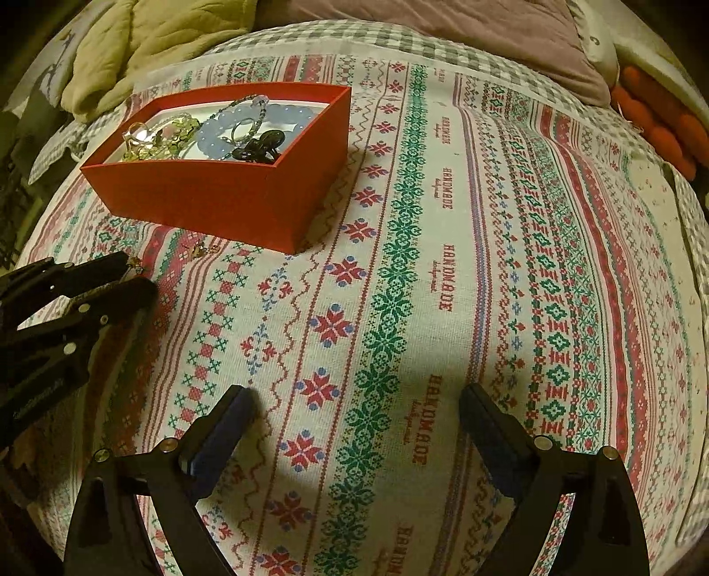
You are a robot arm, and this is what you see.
depth reading for the surface at 410,152 ... 170mm
viewer distance to the surface at 479,231 ... 141mm
distance from camera to the surface at 394,305 ... 122mm
camera-to-surface at 524,298 distance ... 124mm
